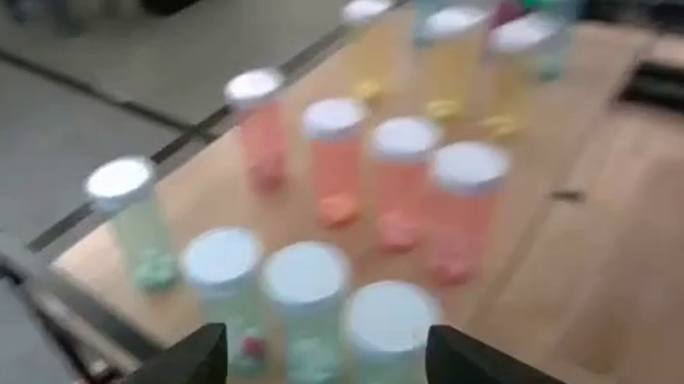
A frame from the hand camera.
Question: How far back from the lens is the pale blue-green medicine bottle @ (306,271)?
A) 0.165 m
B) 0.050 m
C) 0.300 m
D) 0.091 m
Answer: A

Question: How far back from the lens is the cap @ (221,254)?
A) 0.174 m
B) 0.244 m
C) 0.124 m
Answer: A

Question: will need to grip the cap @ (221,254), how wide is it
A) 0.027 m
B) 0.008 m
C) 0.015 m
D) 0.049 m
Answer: A

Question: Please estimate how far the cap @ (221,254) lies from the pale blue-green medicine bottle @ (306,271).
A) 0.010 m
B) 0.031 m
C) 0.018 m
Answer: B

